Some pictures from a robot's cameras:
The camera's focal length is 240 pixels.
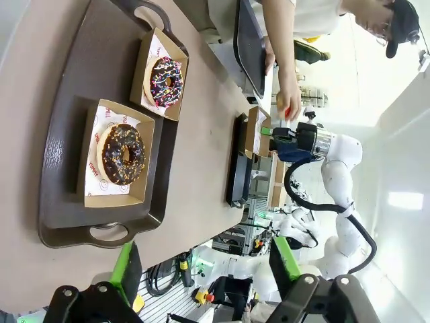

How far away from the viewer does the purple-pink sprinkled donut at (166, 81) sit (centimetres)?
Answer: About 42.7 centimetres from the camera.
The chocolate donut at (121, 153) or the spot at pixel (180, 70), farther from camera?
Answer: It would be the spot at pixel (180, 70).
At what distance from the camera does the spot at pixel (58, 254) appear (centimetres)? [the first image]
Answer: The camera is 28.5 centimetres from the spot at pixel (58, 254).
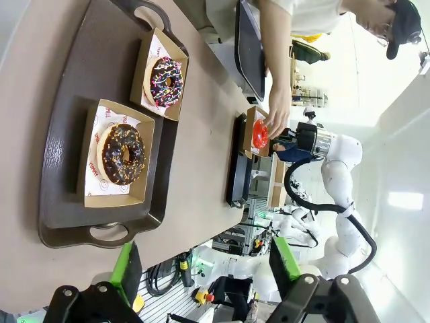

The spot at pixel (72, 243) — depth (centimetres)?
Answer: Approximately 28.2 centimetres.
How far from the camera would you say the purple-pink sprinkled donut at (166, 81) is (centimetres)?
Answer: The depth is 41.5 centimetres.
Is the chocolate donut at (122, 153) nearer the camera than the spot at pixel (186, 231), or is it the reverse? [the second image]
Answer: The chocolate donut at (122, 153) sits closer.
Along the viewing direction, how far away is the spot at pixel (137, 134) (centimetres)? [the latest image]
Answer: 37.3 centimetres from the camera.
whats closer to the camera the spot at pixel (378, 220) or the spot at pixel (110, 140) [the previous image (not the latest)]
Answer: That's the spot at pixel (110, 140).
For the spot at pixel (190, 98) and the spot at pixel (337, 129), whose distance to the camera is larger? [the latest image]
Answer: The spot at pixel (337, 129) lies farther out.
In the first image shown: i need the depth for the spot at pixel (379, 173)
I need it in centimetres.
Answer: Roughly 333.4 centimetres.
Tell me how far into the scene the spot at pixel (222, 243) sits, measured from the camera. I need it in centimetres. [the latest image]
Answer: Approximately 287.2 centimetres.
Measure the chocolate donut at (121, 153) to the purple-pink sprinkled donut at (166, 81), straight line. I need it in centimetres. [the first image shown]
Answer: I get 17.2 centimetres.
